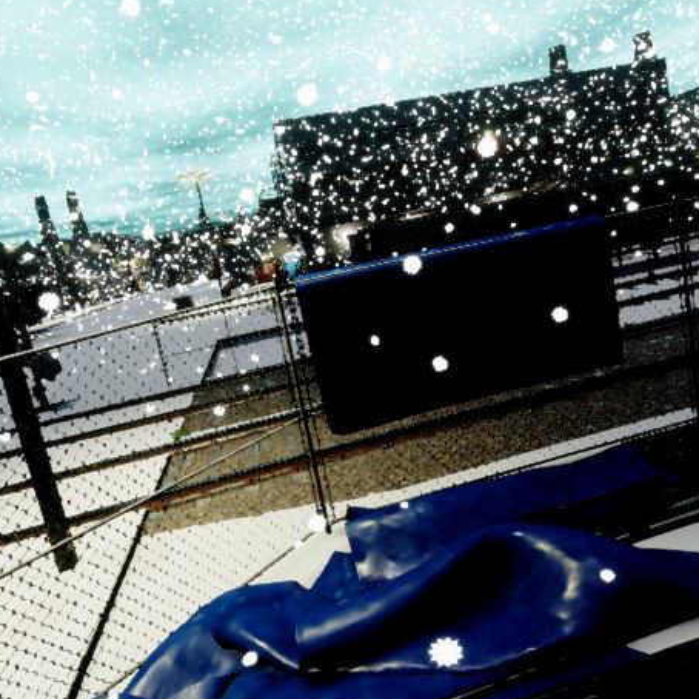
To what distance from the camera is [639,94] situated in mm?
50237

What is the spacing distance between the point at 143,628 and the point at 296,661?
1.97 m

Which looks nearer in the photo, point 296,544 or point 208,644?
point 208,644

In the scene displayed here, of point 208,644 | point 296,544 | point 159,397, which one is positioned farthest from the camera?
point 159,397

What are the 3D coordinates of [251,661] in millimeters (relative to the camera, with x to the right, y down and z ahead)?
(-666, 2078, 3523)

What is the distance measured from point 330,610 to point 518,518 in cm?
245

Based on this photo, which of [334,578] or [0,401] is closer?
[334,578]

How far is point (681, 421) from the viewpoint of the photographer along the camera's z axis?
744 cm

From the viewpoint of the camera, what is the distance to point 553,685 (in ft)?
13.0

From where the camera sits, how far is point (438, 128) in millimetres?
46975

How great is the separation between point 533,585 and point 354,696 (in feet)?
5.76

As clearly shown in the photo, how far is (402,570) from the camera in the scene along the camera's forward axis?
5.32 metres

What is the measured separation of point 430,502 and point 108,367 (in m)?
18.1

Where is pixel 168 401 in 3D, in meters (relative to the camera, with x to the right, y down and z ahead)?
(-4.87, 1.32, 13.27)

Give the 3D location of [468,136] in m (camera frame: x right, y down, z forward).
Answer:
(11.85, -21.37, 47.57)

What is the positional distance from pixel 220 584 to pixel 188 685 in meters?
1.35

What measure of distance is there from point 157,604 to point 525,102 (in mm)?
54156

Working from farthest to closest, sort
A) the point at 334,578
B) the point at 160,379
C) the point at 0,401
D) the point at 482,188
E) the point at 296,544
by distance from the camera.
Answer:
the point at 482,188 > the point at 0,401 > the point at 160,379 > the point at 296,544 > the point at 334,578

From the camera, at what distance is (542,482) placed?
6.13 meters

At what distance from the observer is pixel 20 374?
584 cm

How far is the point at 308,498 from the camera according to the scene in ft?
23.7

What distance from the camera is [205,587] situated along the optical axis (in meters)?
5.80

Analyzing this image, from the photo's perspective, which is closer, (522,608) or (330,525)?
(522,608)
